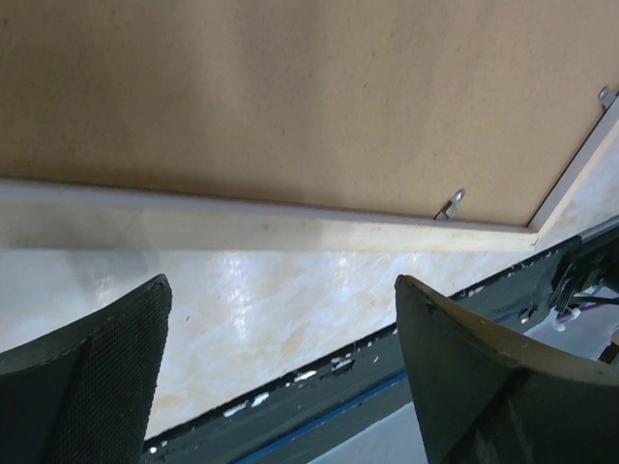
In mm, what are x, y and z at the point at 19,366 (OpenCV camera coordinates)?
(-49, 23, 67)

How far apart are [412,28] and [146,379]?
0.153m

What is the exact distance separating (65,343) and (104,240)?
0.194 ft

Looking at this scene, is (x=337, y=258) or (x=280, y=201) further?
(x=337, y=258)

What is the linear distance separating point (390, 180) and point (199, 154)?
3.87 inches

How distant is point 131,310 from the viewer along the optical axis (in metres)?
0.105

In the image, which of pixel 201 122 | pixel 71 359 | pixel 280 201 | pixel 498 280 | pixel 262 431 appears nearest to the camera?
pixel 71 359

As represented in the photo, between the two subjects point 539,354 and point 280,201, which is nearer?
point 539,354

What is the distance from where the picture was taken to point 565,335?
55.8 cm

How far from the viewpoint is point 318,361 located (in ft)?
0.864

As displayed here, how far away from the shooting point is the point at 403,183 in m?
0.210

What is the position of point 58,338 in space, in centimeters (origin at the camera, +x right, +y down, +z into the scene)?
(-5.4, 2.3, 8.5)

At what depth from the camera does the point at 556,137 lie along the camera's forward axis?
269mm

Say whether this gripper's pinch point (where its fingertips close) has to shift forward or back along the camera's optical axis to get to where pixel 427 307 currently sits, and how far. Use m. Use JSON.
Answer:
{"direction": "back", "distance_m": 0.030}

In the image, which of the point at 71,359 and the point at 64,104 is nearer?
the point at 71,359

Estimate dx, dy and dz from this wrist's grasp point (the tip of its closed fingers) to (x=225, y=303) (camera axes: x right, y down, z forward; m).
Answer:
(-0.029, 0.013, 0.039)

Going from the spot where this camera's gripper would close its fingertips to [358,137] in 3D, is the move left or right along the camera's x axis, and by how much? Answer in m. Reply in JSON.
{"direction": "right", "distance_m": 0.030}

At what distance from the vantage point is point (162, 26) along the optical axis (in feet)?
0.367

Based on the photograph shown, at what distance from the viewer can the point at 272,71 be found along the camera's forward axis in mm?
138

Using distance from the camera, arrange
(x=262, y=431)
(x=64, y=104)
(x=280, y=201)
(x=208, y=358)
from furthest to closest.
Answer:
(x=262, y=431) > (x=208, y=358) > (x=280, y=201) > (x=64, y=104)

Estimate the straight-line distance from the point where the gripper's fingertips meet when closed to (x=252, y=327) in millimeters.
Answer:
69

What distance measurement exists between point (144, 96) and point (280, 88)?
4.6cm

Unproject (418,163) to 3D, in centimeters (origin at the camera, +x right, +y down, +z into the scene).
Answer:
(5.3, -3.3, 20.7)

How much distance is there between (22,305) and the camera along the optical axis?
0.439ft

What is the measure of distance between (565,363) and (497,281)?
292mm

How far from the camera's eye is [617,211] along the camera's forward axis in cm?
41.4

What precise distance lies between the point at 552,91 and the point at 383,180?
0.387 feet
